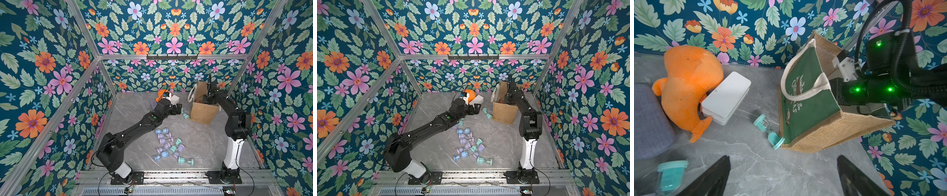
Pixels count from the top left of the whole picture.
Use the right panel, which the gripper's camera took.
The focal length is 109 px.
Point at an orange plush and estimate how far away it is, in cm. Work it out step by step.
Location: (688, 81)
Edge pixels: (674, 123), (702, 48)
Apparent span = √((702 - 674)² + (123 - 48)²) = 80 px
Physical span ≈ 17.9 cm
Depth = focal length · physical span / apparent span = 109 · 17.9 / 80 = 24.4 cm
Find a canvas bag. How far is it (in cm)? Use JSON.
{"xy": [829, 129], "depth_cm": 25.4}
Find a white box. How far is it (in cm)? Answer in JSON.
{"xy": [726, 97], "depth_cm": 29.2}
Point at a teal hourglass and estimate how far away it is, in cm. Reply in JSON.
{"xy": [768, 131], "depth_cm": 33.5}
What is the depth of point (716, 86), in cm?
31.4
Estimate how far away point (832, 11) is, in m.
0.413
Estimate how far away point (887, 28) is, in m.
0.476
